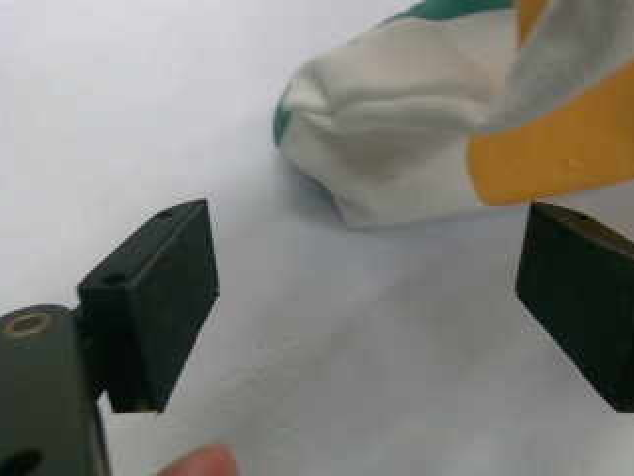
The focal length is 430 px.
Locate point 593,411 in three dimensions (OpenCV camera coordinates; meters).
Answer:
(0.091, 0.057, 0.136)

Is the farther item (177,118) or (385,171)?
(177,118)

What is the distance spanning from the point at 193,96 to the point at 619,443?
0.226 metres

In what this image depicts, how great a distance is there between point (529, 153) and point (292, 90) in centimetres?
8.2

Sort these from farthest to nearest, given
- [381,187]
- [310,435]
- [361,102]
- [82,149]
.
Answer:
[82,149] → [381,187] → [310,435] → [361,102]

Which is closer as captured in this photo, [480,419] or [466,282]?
[480,419]

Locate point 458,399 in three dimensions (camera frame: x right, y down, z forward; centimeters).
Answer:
(4.6, 5.3, 13.8)

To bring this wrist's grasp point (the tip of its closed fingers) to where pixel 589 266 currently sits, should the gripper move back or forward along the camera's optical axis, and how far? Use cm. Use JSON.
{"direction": "back", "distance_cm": 3.1}

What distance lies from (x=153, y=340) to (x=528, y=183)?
0.129 meters

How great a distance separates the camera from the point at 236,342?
0.487ft

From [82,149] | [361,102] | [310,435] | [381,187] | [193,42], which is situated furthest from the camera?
[193,42]

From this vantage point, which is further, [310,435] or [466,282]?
[466,282]

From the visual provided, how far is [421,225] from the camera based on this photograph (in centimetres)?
17.5

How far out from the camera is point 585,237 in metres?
0.082

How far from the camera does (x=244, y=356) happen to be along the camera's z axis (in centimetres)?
14.6

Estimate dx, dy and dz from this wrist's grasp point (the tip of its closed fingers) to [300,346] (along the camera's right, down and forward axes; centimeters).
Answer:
(-2.2, 3.1, 3.6)

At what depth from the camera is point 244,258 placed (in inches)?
6.54

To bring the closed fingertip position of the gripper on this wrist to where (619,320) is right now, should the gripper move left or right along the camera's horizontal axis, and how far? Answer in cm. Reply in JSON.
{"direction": "right", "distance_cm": 3.8}

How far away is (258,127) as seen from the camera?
0.674ft

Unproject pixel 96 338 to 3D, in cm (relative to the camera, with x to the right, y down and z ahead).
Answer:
(-3.7, 1.7, 7.3)

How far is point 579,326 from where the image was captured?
0.273ft

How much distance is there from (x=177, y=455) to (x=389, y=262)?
9.6 centimetres

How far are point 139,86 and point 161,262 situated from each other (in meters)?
0.173

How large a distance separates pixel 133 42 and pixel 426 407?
0.238 m

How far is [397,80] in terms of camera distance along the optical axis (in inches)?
4.02

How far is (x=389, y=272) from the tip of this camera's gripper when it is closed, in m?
0.053

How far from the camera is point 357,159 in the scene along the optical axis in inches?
5.81
